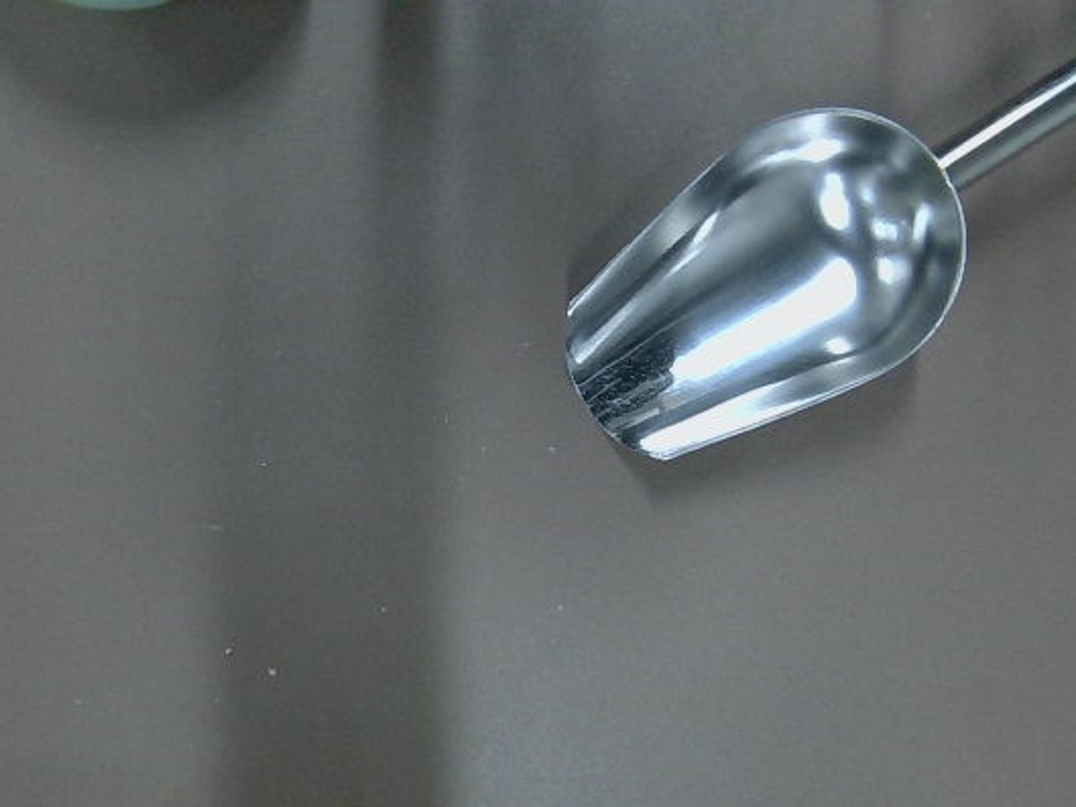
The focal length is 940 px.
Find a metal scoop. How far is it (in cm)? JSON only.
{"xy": [802, 269], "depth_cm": 34.2}
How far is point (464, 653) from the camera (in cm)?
37.3
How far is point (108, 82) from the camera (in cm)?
37.3
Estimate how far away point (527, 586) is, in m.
0.372
